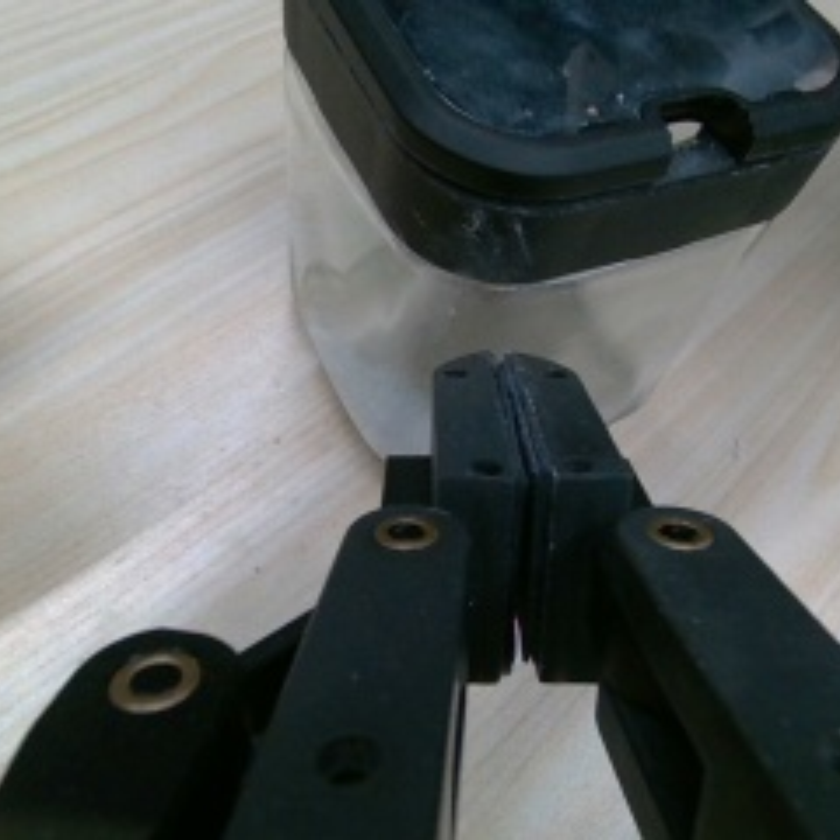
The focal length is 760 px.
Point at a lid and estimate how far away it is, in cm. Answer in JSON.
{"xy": [575, 131], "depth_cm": 9.9}
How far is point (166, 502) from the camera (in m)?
0.151
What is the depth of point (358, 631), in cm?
6.3
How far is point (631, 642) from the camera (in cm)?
7.5
